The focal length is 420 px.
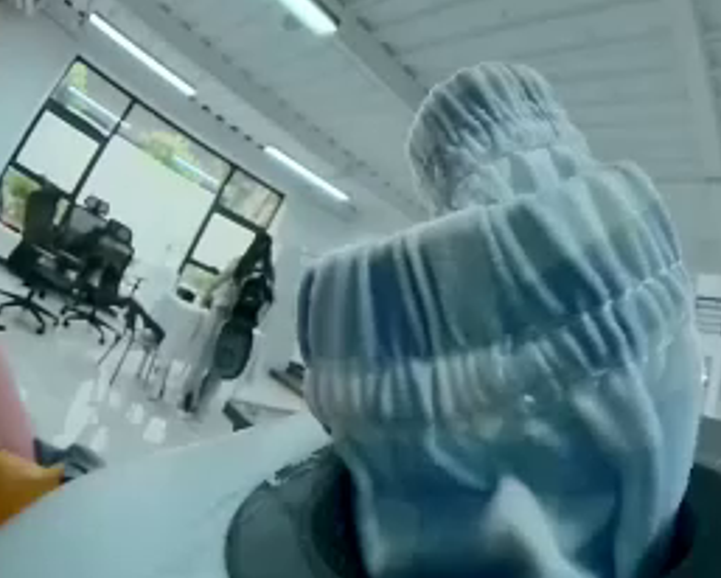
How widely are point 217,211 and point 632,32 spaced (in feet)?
19.658

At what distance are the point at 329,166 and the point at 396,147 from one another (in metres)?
1.103

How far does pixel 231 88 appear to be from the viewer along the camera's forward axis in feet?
13.413

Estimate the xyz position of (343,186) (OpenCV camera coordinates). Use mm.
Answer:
(-249, -1324, 5564)

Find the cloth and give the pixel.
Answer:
(514, 332)

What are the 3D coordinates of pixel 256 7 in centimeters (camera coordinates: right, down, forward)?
(-90.9, -207.5, 284.9)

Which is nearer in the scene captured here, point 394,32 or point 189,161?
point 394,32

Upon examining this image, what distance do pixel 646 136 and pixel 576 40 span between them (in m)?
0.987

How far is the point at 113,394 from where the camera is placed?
3.406 metres

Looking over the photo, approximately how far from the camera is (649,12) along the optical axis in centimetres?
141.1

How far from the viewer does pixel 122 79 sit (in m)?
5.262

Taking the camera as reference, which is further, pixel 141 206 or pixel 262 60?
pixel 141 206

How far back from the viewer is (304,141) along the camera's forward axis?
4678 millimetres

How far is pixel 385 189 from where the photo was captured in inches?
215.41

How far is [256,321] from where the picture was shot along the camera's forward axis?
375.4cm

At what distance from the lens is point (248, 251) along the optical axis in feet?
12.499

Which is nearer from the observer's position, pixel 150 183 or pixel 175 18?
pixel 175 18

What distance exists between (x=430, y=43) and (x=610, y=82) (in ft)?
3.936
